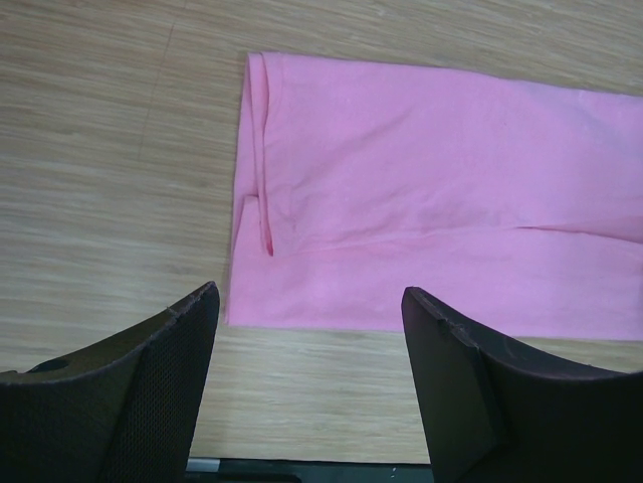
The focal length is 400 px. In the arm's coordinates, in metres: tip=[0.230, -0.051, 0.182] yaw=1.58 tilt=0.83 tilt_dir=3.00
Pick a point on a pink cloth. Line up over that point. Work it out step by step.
Pink cloth: pixel (487, 191)
Where the gripper would land: (280, 256)
Error right in the image ~ 0.179 m
Error up in the image ~ 0.052 m
Image right, in the arm's axes = (cos(yaw), sin(yaw)) = (cos(1.58), sin(1.58)) = (-0.009, 1.000)
Image up, in the arm's axes = (-sin(yaw), cos(yaw)) = (-1.000, -0.009)
Move = error right * image right + error up * image up = 0.179 * (-0.009, 1.000) + 0.052 * (-1.000, -0.009) = (-0.054, 0.179) m
Target = tip + move = (0.230, -0.051) + (-0.054, 0.179) = (0.176, 0.128) m
Distance to move = sqrt((-0.054)**2 + 0.179**2) = 0.187 m
Lined up before moving (within 0.02 m)? 0.187 >= 0.02, so no
